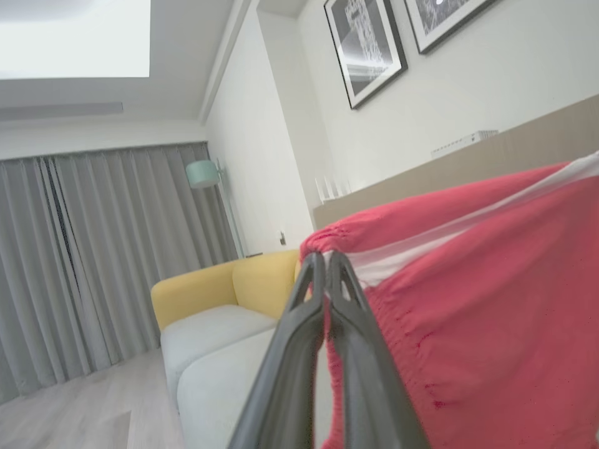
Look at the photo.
depth to point (x=351, y=43) = 5.3 feet
depth to point (x=349, y=118) = 5.8 feet
depth to point (x=85, y=294) = 9.6 feet
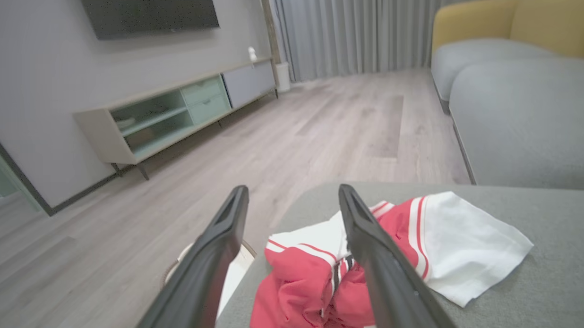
depth to point (x=63, y=220) = 4.2 feet
depth to the low TV cabinet at (x=179, y=112) = 5.7 feet
depth to point (x=57, y=147) = 4.5 feet
